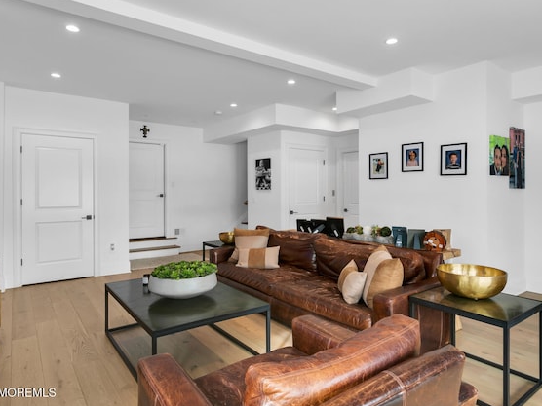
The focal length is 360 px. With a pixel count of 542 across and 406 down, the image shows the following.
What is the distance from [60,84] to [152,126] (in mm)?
2480

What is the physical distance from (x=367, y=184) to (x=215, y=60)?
2584 mm

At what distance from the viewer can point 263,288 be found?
11.1 feet

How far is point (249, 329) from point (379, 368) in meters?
2.21

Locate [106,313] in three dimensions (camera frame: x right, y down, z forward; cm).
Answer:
(-141, 95, 312)

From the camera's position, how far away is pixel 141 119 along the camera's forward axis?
21.8 ft

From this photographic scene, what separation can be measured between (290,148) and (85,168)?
3269 millimetres

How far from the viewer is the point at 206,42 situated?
3112 millimetres

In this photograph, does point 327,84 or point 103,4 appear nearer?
point 103,4

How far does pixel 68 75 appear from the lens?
422 centimetres

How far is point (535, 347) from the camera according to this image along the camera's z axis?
2848 mm

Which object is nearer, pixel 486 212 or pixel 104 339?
pixel 104 339

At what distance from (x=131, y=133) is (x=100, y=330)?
4.48 metres

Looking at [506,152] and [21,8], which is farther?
[506,152]

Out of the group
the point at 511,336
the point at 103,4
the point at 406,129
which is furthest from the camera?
the point at 406,129

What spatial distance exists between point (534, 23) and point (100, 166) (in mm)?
5279

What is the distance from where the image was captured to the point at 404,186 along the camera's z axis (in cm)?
461

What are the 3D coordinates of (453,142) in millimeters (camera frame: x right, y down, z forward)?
(2045, -676, 4090)

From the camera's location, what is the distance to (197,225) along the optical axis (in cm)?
764

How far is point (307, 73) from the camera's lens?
3.90 m

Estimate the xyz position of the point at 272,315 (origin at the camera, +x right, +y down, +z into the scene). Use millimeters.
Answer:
(13, 1022, 3294)

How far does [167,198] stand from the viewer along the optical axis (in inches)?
286

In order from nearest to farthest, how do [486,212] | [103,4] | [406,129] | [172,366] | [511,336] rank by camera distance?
[172,366] → [103,4] → [511,336] → [486,212] → [406,129]
